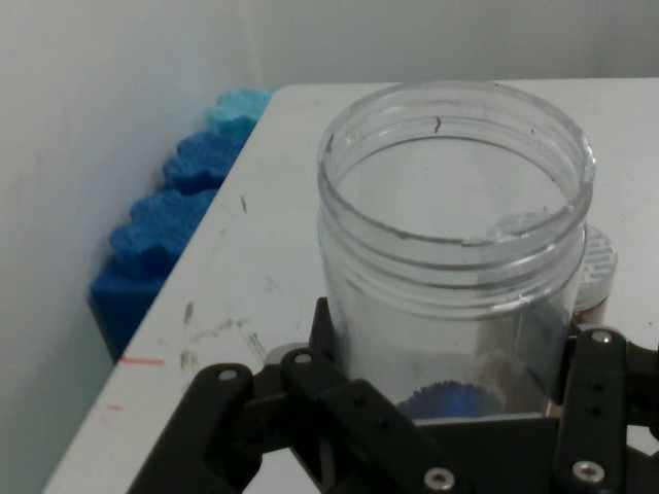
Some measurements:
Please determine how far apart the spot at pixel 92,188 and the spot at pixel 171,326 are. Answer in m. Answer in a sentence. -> The distance of the spot at pixel 92,188 from the spot at pixel 171,326 is about 0.254 meters.
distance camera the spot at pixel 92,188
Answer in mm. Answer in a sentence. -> The spot at pixel 92,188 appears at a camera distance of 662 millimeters.
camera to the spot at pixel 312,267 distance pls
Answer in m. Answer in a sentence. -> In this image, the depth of the spot at pixel 312,267 is roughly 0.524 meters.
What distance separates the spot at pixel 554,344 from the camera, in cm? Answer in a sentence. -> Measured from the camera, the spot at pixel 554,344 is 15.1 centimeters away.
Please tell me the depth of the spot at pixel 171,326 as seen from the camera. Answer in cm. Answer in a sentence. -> Along the camera's viewing axis, the spot at pixel 171,326 is 48.1 centimeters out.
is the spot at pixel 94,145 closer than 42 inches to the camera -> Yep
